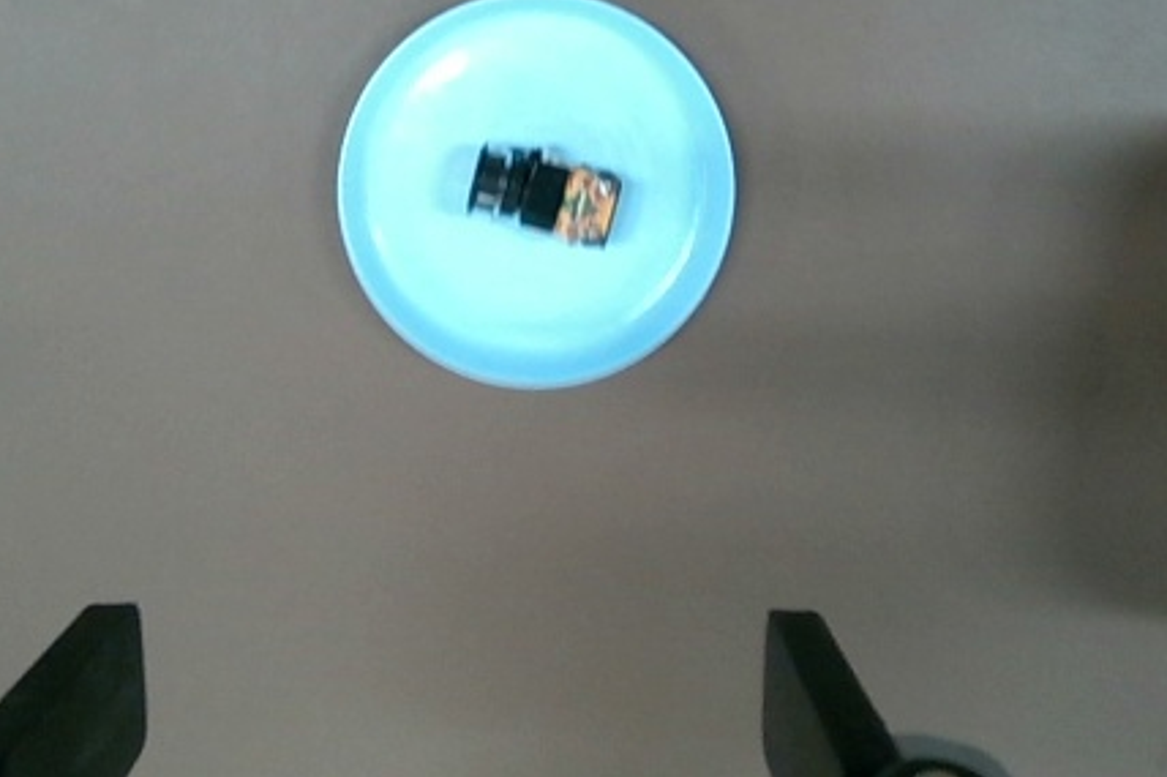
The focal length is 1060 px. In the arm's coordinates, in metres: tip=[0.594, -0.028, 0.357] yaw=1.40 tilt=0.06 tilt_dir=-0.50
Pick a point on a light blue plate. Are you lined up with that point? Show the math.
Light blue plate: at (516, 309)
Spot straight below the gripper: (514, 292)
Error right in the image ≈ 0.000 m
Error up in the image ≈ -0.008 m
Image right, in the arm's axes = (cos(yaw), sin(yaw)) = (cos(1.40), sin(1.40)) = (0.170, 0.985)
Image up, in the arm's axes = (-sin(yaw), cos(yaw)) = (-0.985, 0.170)
Move = error right · image right + error up · image up = 0.000 · (0.170, 0.985) + (-0.008) · (-0.985, 0.170) = (0.008, -0.001) m
Goal = tip + move = (0.594, -0.028) + (0.008, -0.001) = (0.602, -0.029) m
Distance to move = √(0.008² + (-0.001)²) = 0.008 m
Lined up (within 0.02 m)? 0.008 < 0.02, so yes
